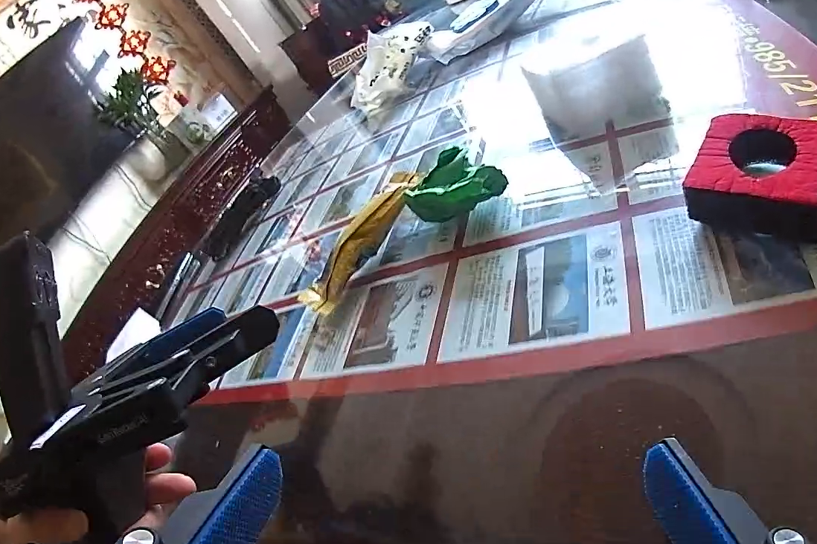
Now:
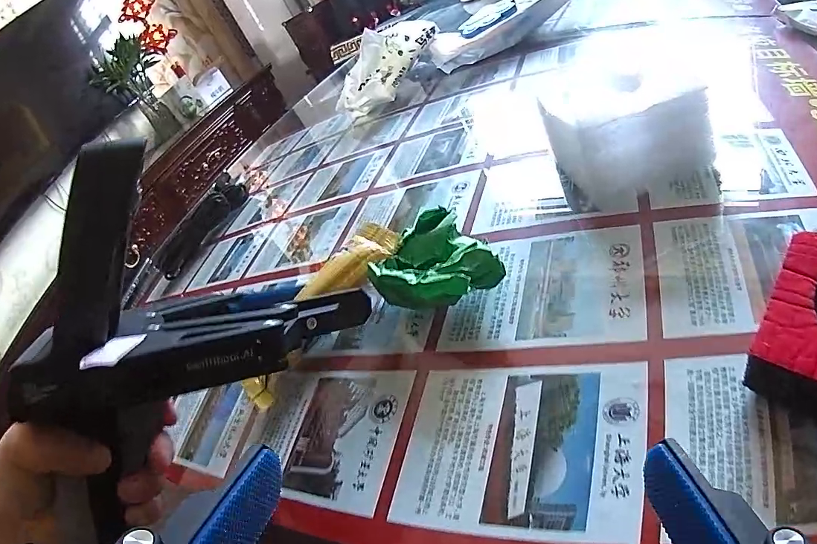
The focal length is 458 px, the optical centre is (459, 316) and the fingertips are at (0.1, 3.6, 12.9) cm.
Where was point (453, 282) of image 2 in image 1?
[472, 186]
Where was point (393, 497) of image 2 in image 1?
[440, 345]
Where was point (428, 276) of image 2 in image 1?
[452, 186]
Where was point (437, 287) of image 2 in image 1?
[460, 191]
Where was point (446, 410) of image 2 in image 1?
[474, 280]
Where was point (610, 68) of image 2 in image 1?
[578, 36]
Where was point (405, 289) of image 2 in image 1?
[434, 201]
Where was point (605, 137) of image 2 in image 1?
[572, 80]
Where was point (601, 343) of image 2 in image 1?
[585, 216]
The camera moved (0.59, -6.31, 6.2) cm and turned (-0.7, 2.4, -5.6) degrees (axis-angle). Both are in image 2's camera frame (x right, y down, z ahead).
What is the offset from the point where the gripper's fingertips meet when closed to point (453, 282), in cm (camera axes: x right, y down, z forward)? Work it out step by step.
In image 1: (472, 186)
Lens distortion: small
Corrected for the turn = (472, 186) rotated by (0.7, -2.4, 5.6) degrees = (466, 181)
Disparity in y = 181 - 282 = -101 px
Pixels from centre = 181 - 316 = -135 px
Depth = (focal length * move down - pixels from centre * move ahead) / disparity = (458 * (-6.31) - (-135) * 6.2) / (-101) = (-2889.98 - (-837)) / (-101) = -2052.98 / (-101) = 20.3 cm
Right of the camera = (x - centre x) * depth / focal length = (453 - 459) * 20.3 / 458 = -0.3 cm
Down from the camera = (y - centre y) * depth / focal length = (282 - 316) * 20.3 / 458 = -1.5 cm
From the fingertips = (right, down, depth) - fingertips = (-0.3, -1.5, 20.3) - (0.1, 3.6, 12.9) = (-0.4, -5.1, 7.4) cm
Would closing now pinch that exact spot? no
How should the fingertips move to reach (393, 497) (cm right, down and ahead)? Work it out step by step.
In image 1: (440, 345)
Lens distortion: too large to triangulate
Estimated depth ~ 17.4 cm
Right of the camera ~ -2.6 cm
Down from the camera ~ 7.4 cm
From the fingertips = (right, down, depth) - fingertips = (-2.6, 7.4, 17.4) - (0.1, 3.6, 12.9) = (-2.7, 3.8, 4.5) cm
Would closing now pinch that exact spot? no
